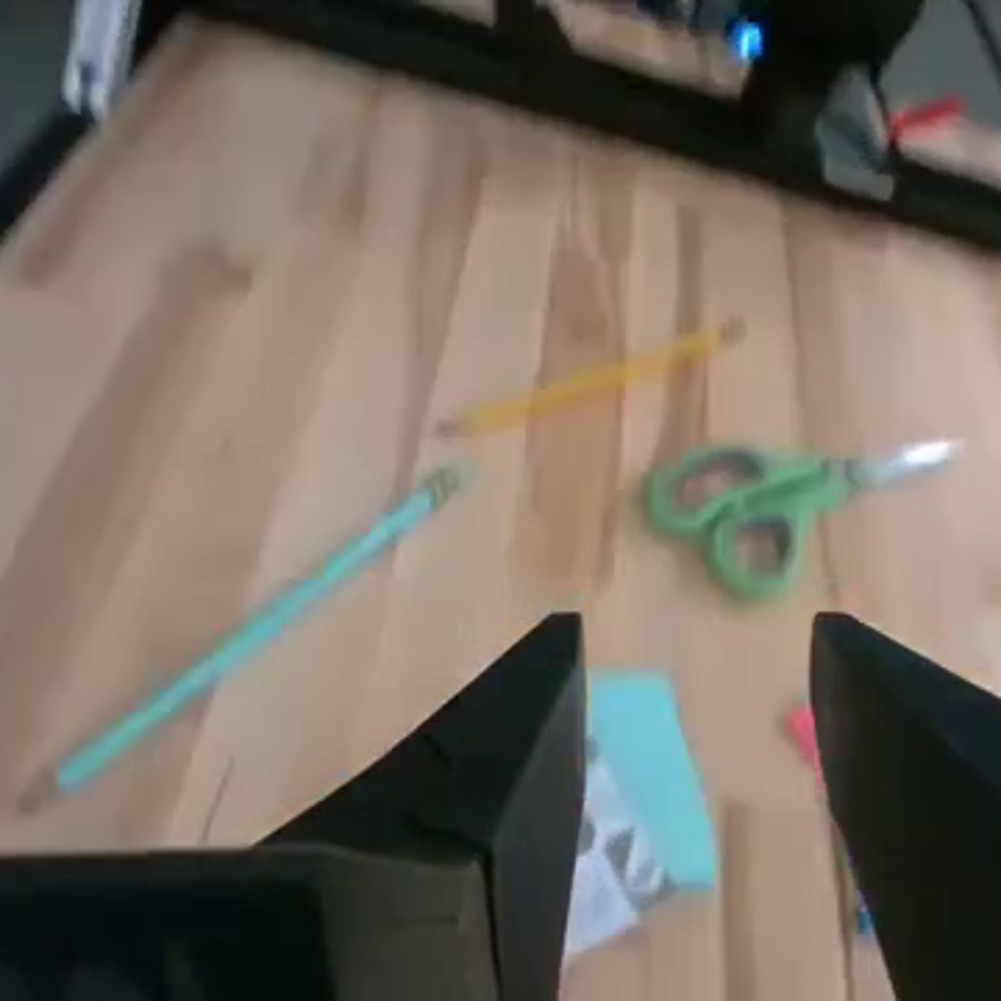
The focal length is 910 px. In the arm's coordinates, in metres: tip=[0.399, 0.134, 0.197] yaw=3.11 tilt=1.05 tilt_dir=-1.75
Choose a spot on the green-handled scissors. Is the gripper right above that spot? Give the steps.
Green-handled scissors: at (763, 490)
Where the gripper would land: (481, 981)
Gap right in the image ~ 0.106 m
Gap up in the image ~ 0.205 m
Image right, in the arm's axes = (cos(yaw), sin(yaw)) = (cos(3.11), sin(3.11)) = (-1.000, 0.032)
Image up, in the arm's axes = (-sin(yaw), cos(yaw)) = (-0.032, -1.000)
Move = gap right * image right + gap up * image up = 0.106 * (-1.000, 0.032) + 0.205 * (-0.032, -1.000) = (-0.113, -0.202) m
Target = tip + move = (0.399, 0.134) + (-0.113, -0.202) = (0.286, -0.068) m
Length of the move = sqrt((-0.113)**2 + (-0.202)**2) = 0.231 m
Lined up (within 0.02 m)? 0.231 >= 0.02, so no
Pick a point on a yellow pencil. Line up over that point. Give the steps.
Yellow pencil: at (485, 418)
Where the gripper would land: (481, 981)
Gap right in the image ~ -0.023 m
Gap up in the image ~ 0.222 m
Image right, in the arm's axes = (cos(yaw), sin(yaw)) = (cos(3.11), sin(3.11)) = (-1.000, 0.032)
Image up, in the arm's axes = (-sin(yaw), cos(yaw)) = (-0.032, -1.000)
Move = gap right * image right + gap up * image up = -0.023 * (-1.000, 0.032) + 0.222 * (-0.032, -1.000) = (0.016, -0.223) m
Target = tip + move = (0.399, 0.134) + (0.016, -0.223) = (0.415, -0.089) m
Length of the move = sqrt(0.016**2 + (-0.223)**2) = 0.224 m
Lined up to begin with (within 0.02 m)? 0.224 >= 0.02, so no
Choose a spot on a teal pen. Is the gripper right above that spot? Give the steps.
Teal pen: at (354, 554)
Where the gripper would land: (481, 981)
Gap right in the image ~ -0.063 m
Gap up in the image ~ 0.139 m
Image right, in the arm's axes = (cos(yaw), sin(yaw)) = (cos(3.11), sin(3.11)) = (-1.000, 0.032)
Image up, in the arm's axes = (-sin(yaw), cos(yaw)) = (-0.032, -1.000)
Move = gap right * image right + gap up * image up = -0.063 * (-1.000, 0.032) + 0.139 * (-0.032, -1.000) = (0.059, -0.141) m
Target = tip + move = (0.399, 0.134) + (0.059, -0.141) = (0.458, -0.007) m
Length of the move = sqrt(0.059**2 + (-0.141)**2) = 0.153 m
Lined up (within 0.02 m)? 0.153 >= 0.02, so no
